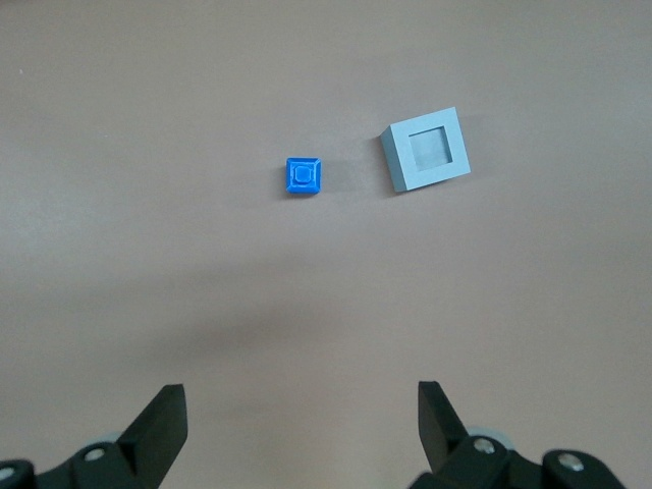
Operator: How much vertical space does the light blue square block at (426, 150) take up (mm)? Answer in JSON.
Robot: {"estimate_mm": 80}
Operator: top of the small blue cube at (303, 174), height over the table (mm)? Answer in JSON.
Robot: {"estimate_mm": 70}
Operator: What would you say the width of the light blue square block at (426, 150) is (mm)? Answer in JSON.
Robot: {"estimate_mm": 105}
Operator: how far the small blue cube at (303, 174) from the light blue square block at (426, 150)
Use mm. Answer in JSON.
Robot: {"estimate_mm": 171}
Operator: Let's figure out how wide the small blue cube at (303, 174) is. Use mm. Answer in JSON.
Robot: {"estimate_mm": 45}
